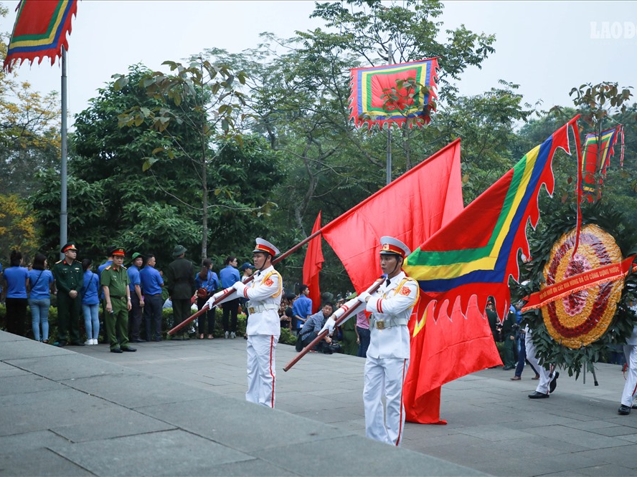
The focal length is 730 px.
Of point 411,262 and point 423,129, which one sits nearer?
point 411,262

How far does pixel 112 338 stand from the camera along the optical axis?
12582 mm

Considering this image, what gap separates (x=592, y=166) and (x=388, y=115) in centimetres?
384

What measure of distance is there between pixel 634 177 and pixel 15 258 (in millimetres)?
11342

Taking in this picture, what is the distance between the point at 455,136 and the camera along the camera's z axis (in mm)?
16792

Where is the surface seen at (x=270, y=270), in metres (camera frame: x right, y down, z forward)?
(-0.53, 0.35, 8.05)

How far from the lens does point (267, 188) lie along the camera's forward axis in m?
22.8

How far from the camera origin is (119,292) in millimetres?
12651

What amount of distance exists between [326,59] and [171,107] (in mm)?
4792

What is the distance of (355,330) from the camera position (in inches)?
575

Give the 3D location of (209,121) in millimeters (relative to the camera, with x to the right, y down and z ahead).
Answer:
(-2197, -2357, 14714)

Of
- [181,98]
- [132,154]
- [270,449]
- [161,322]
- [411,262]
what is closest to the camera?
[270,449]

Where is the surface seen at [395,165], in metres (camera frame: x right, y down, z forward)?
(2.16, -2.06, 20.43)

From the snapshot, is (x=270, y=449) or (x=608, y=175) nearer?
(x=270, y=449)

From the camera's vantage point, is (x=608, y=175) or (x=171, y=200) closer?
(x=608, y=175)

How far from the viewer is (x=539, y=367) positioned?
10.7 meters

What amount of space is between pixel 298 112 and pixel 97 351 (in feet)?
35.8

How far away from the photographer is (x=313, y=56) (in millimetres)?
20550

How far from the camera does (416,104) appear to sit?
12785 mm

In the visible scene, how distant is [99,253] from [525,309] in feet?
47.9

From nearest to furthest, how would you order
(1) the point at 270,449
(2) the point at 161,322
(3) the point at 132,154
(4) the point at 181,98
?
(1) the point at 270,449 → (4) the point at 181,98 → (2) the point at 161,322 → (3) the point at 132,154

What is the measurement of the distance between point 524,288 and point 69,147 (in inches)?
758

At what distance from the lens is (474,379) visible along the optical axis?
434 inches
